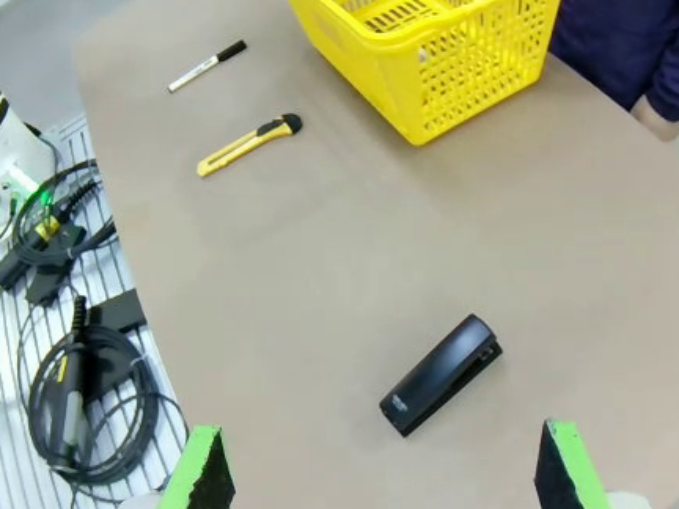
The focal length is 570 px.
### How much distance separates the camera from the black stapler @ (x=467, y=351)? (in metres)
0.459

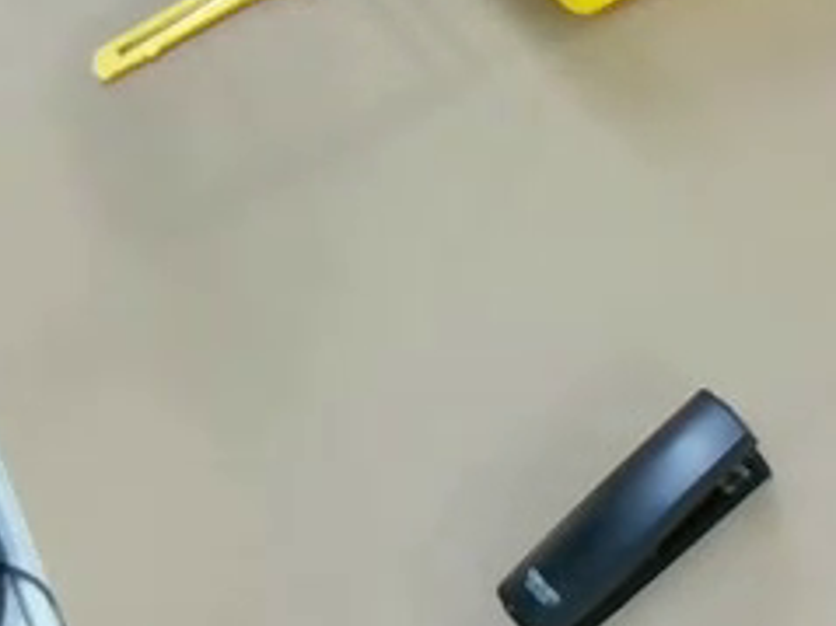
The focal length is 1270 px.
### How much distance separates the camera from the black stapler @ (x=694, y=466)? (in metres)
0.460

